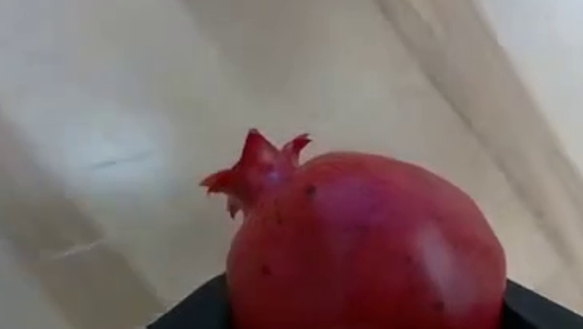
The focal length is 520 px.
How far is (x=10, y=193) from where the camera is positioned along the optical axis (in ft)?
0.38

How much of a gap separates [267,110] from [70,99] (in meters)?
0.04

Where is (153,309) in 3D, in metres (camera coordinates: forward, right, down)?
(0.121, -0.032, 0.034)

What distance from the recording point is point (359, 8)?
0.12m

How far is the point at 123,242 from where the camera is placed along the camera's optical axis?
0.392 ft

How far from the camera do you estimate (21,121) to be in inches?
4.57

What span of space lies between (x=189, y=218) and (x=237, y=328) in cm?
4.4

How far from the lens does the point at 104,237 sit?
0.12 metres

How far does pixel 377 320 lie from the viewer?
0.240ft

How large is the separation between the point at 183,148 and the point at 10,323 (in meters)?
0.06

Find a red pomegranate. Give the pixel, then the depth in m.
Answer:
(366,309), 0.073 m

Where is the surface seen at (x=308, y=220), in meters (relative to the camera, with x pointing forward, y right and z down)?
(0.079, 0.003, 0.009)

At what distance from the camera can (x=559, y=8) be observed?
12.5cm

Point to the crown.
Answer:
(259, 159)

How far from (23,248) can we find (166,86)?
4.8 cm

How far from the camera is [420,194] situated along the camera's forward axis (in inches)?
3.16
